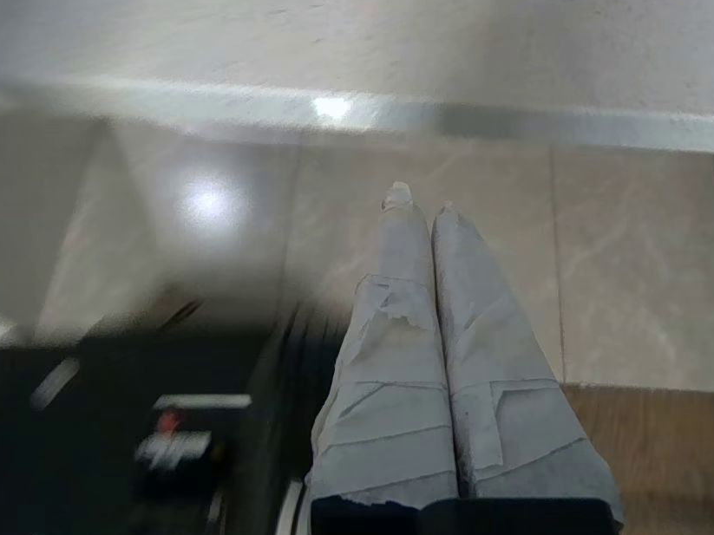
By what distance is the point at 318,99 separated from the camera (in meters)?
0.357

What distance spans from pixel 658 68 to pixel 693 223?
0.954 metres

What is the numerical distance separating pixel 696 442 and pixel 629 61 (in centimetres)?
99.3

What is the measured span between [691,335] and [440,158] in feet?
2.103

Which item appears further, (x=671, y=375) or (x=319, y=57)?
(x=671, y=375)

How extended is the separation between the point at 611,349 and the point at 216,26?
1.011 meters

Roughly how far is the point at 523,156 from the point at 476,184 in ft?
0.423

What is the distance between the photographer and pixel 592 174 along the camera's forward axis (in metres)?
1.198

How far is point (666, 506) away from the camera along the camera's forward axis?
3.474 feet

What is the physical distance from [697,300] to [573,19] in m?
0.965

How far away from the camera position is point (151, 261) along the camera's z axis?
120.6 centimetres

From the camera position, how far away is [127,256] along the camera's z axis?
121.2 centimetres

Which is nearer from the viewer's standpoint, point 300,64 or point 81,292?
point 300,64

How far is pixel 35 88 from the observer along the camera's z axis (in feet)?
1.292

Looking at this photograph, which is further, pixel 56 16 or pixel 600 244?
pixel 600 244

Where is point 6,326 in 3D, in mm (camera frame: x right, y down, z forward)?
(-665, 112, 1082)

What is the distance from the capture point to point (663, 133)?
14.37 inches

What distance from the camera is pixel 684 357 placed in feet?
3.634

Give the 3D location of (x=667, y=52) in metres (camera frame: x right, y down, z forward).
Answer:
(0.216, -0.149, 0.373)

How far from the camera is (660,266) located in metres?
1.144

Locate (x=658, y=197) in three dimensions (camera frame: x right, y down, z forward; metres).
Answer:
(0.659, -0.154, 1.184)
